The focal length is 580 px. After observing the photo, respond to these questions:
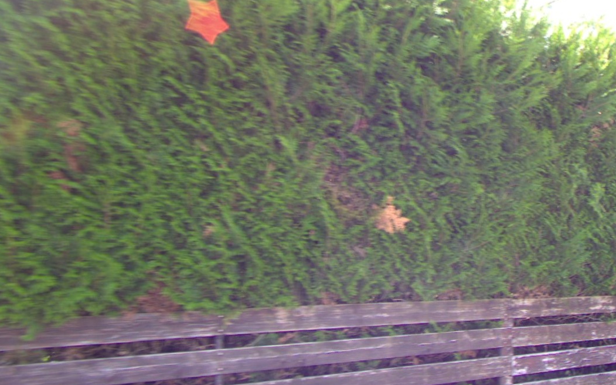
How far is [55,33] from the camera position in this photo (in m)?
2.76

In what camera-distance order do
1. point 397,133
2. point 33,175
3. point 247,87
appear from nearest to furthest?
point 33,175
point 247,87
point 397,133

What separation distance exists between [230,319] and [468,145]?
1860mm

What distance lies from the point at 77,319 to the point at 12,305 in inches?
16.4

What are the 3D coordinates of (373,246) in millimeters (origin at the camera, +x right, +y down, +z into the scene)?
(419, 329, 3617)

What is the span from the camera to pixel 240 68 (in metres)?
3.21

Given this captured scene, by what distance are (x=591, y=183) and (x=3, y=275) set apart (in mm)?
3883

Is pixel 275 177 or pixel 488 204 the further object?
pixel 488 204

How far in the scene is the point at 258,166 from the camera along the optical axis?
10.7 feet

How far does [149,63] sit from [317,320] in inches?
64.7

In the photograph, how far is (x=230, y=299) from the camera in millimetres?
3226

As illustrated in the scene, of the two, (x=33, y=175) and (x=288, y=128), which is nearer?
(x=33, y=175)

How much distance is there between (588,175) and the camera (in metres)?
4.31

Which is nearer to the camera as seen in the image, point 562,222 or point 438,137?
point 438,137

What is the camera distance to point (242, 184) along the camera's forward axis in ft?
10.8

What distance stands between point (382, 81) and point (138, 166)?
145cm

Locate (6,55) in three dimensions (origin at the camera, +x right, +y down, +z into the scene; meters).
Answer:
(-1.22, -0.53, 2.63)

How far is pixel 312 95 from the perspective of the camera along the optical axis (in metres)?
3.25

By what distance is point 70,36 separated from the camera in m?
2.79

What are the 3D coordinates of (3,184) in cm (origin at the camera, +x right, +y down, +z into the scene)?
(-131, -3, 273)

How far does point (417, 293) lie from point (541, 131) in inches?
59.4

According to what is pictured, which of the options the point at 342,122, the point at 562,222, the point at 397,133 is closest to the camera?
the point at 342,122

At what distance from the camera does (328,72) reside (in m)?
3.26
